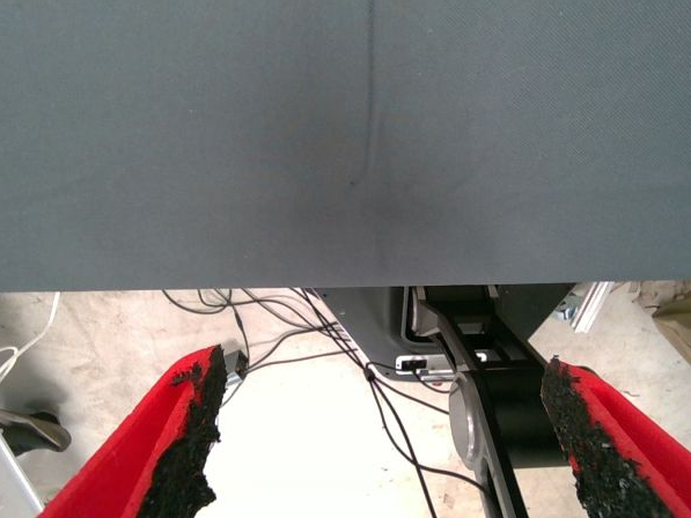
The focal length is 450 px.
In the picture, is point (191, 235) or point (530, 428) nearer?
point (191, 235)

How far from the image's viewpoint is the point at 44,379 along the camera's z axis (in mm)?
1481

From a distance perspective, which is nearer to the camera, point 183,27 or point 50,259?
point 183,27

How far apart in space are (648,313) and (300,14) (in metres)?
1.576

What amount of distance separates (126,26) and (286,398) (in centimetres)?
143.0

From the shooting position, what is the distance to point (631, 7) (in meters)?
0.199

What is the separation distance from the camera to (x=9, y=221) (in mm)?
234

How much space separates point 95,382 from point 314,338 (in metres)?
0.764

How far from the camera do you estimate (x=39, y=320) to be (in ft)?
4.474

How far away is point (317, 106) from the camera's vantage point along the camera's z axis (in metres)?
0.213

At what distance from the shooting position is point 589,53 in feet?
0.679

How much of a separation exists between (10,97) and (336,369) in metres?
1.322

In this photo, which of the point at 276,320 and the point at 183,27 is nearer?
the point at 183,27

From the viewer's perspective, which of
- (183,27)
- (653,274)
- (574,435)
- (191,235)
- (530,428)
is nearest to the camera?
(574,435)

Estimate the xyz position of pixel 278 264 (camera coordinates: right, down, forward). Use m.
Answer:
(-0.037, 0.003, 0.253)

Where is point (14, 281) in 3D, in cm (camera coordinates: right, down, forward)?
(-18.6, 1.3, 25.1)

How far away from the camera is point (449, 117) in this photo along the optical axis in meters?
0.219

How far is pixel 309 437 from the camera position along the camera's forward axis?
5.229ft

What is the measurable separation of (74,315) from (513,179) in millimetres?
1457

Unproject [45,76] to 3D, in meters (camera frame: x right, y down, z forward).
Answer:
(-0.135, -0.082, 0.201)

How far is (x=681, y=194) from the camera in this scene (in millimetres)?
243

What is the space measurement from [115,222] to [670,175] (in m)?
0.294

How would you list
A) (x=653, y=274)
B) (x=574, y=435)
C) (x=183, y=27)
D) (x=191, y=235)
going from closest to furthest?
(x=574, y=435), (x=183, y=27), (x=191, y=235), (x=653, y=274)
